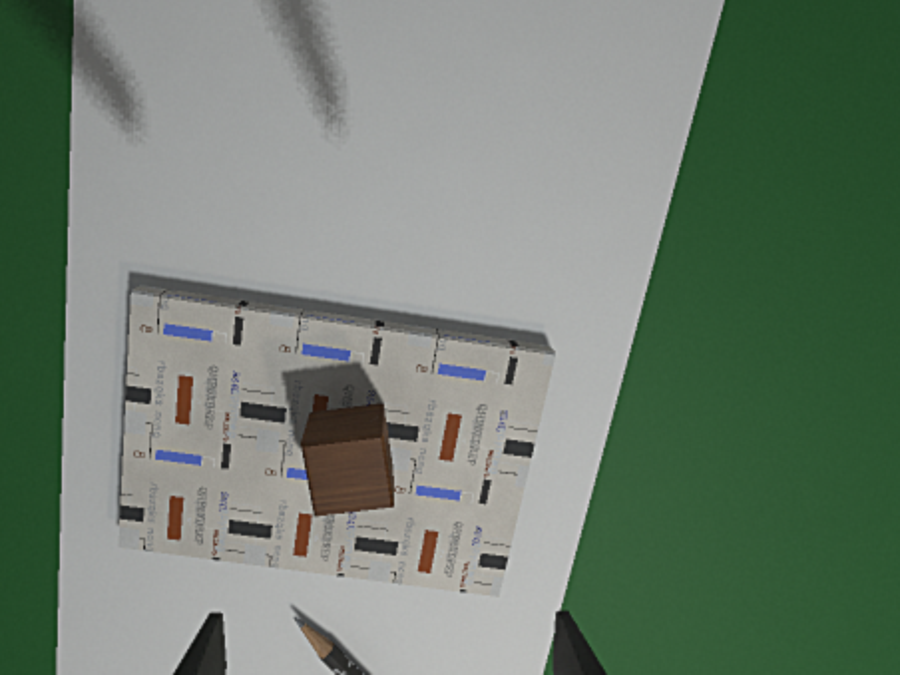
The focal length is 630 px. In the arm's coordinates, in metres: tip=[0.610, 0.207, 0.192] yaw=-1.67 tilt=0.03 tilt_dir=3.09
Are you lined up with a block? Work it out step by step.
Block: at (349, 460)
Where the gripper would land: (387, 379)
Error right in the image ≈ -0.015 m
Error up in the image ≈ -0.022 m
Image right, in the arm's axes = (cos(yaw), sin(yaw)) = (cos(-1.67), sin(-1.67)) = (-0.099, -0.995)
Image up, in the arm's axes = (-sin(yaw), cos(yaw)) = (0.995, -0.099)
Move = error right * image right + error up * image up = -0.015 * (-0.099, -0.995) + (-0.022) * (0.995, -0.099) = (-0.020, 0.017) m
New position = tip + move = (0.610, 0.207) + (-0.020, 0.017) = (0.590, 0.224) m
Length of the move = sqrt((-0.020)^2 + 0.017^2) = 0.026 m
Lined up (within 0.02 m)? 0.026 >= 0.02, so no
